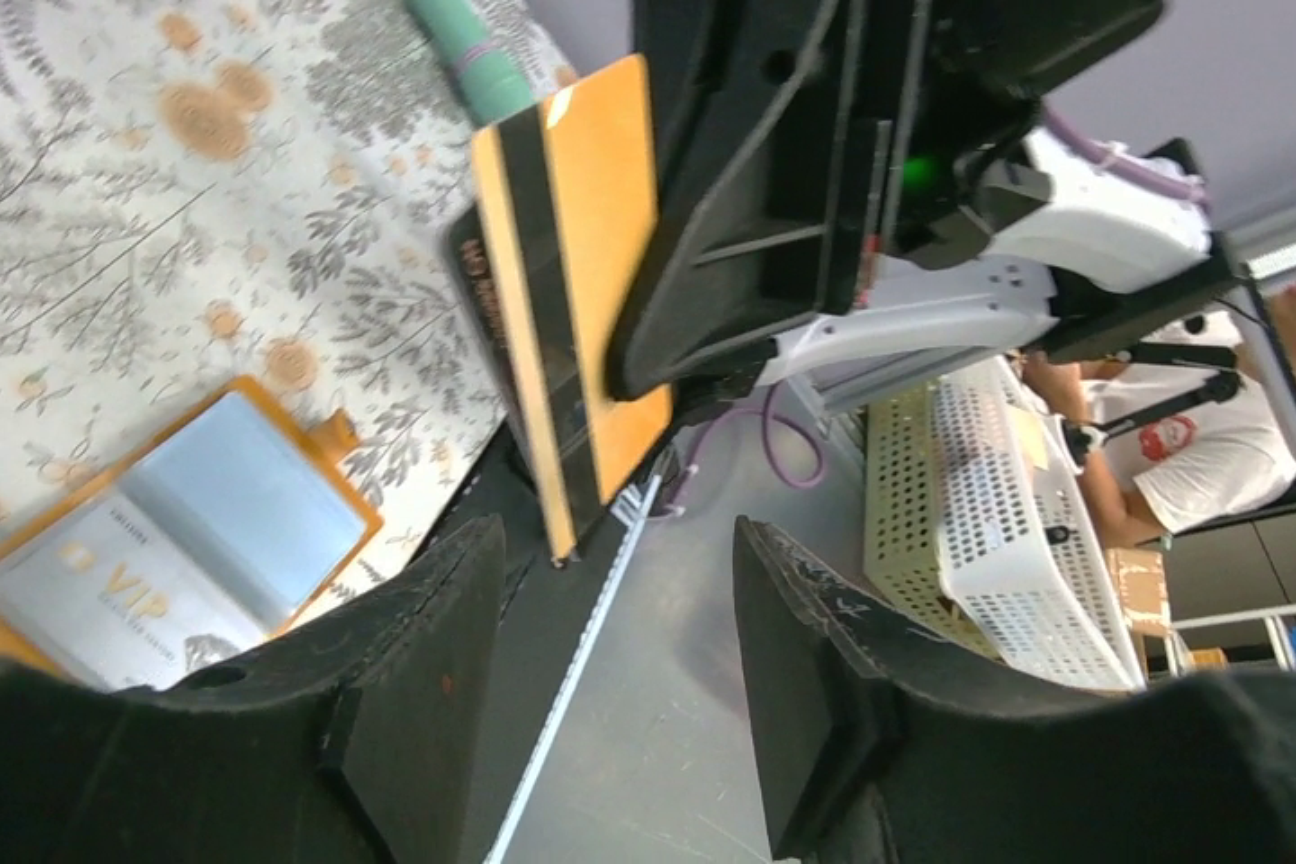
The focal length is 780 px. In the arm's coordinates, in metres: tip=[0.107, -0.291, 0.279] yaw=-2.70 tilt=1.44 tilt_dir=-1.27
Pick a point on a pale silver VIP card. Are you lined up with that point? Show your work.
Pale silver VIP card: pixel (98, 589)
Spot straight below the gripper: (149, 710)
Gap right in the picture ≈ -0.033 m
Gap up in the picture ≈ 0.040 m
Picture right, in the arm's axes = (cos(yaw), sin(yaw)) = (cos(-2.70), sin(-2.70)) = (-0.904, -0.427)
Picture up, in the arm's axes = (-sin(yaw), cos(yaw)) = (0.427, -0.904)
Move = gap right × picture right + gap up × picture up = -0.033 × (-0.904, -0.427) + 0.040 × (0.427, -0.904) = (0.047, -0.022) m
Goal = tip + move = (0.107, -0.291) + (0.047, -0.022) = (0.154, -0.313) m
Distance to move = √(0.047² + (-0.022)²) = 0.052 m
Lined up (within 0.02 m)? 0.052 ≥ 0.02, so no
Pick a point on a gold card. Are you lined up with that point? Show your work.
Gold card: pixel (564, 161)
Spot straight below the gripper: (149, 710)
Gap right in the picture ≈ -0.043 m (as if seen from straight overhead; perspective puts the point's pixel right of the landing spot)
Gap up in the picture ≈ 0.045 m
Picture right, in the arm's axes = (cos(yaw), sin(yaw)) = (cos(-2.70), sin(-2.70)) = (-0.904, -0.427)
Picture up, in the arm's axes = (-sin(yaw), cos(yaw)) = (0.427, -0.904)
Move = gap right × picture right + gap up × picture up = -0.043 × (-0.904, -0.427) + 0.045 × (0.427, -0.904) = (0.058, -0.022) m
Goal = tip + move = (0.107, -0.291) + (0.058, -0.022) = (0.165, -0.313) m
Distance to move = √(0.058² + (-0.022)²) = 0.062 m
Lined up (within 0.02 m)? 0.062 ≥ 0.02, so no
